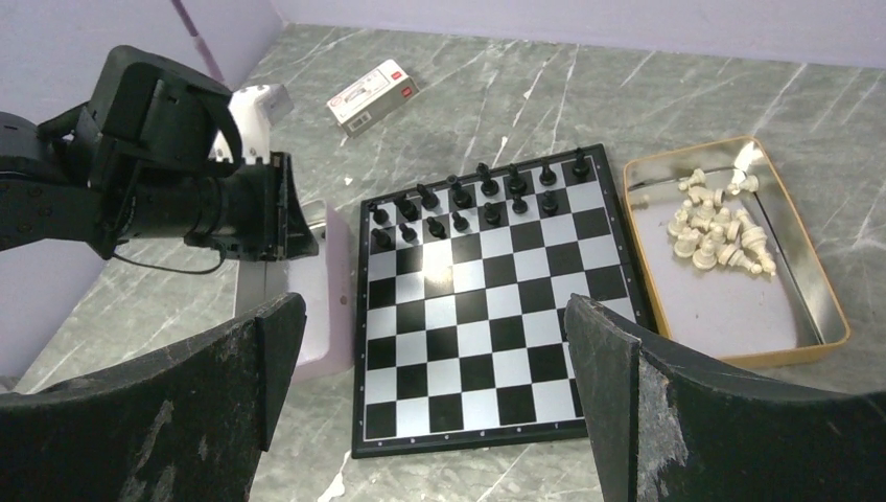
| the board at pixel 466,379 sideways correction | 0.8 inches right |
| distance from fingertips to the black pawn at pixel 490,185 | 13.9 inches |
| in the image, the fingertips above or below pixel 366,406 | above |
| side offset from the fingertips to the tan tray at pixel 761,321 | 10.3 inches right |
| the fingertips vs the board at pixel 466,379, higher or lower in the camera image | higher |
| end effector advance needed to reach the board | 3.6 inches |
